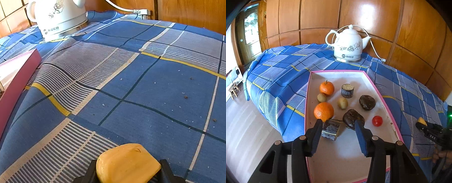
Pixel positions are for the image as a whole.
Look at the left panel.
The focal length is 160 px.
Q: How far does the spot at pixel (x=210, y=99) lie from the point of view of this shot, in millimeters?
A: 158 mm.
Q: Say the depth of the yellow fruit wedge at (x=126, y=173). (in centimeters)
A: It's about 9.2 cm away.
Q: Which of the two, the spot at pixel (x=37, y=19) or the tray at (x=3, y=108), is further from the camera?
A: The more distant is the spot at pixel (x=37, y=19).
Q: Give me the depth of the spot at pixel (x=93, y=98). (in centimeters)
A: I'd say 18.5 cm.
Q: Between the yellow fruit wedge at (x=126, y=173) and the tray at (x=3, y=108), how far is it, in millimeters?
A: roughly 184 mm
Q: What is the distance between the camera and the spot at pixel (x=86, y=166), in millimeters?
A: Looks like 119 mm.
